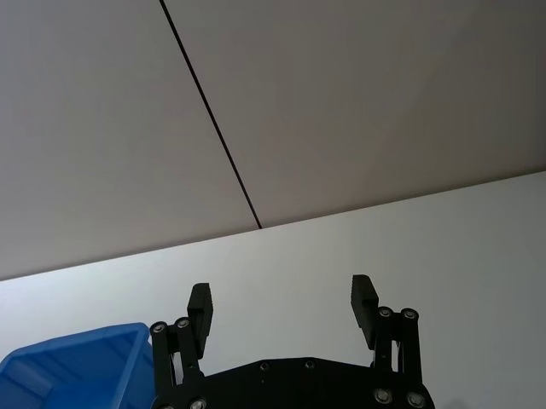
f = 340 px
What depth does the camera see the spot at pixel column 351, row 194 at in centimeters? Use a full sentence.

Relative to the camera, the spot at pixel column 351, row 194 sits at a depth of 48.2 cm.

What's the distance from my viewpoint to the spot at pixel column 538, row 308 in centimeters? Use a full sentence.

Seen from the camera, the spot at pixel column 538, row 308 lies at a depth of 30.8 cm.

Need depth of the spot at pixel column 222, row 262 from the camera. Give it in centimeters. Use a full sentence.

From the viewpoint of this photo, the spot at pixel column 222, row 262 is 49.7 cm away.

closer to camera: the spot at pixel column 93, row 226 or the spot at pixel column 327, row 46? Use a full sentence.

Checking the spot at pixel column 93, row 226 against the spot at pixel column 327, row 46, the one with less depth is the spot at pixel column 327, row 46.

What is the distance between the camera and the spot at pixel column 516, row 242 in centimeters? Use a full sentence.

The distance from the camera to the spot at pixel column 516, row 242 is 36.9 cm.

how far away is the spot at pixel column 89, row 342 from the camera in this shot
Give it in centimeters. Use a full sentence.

The distance from the camera to the spot at pixel column 89, row 342 is 35.4 cm.

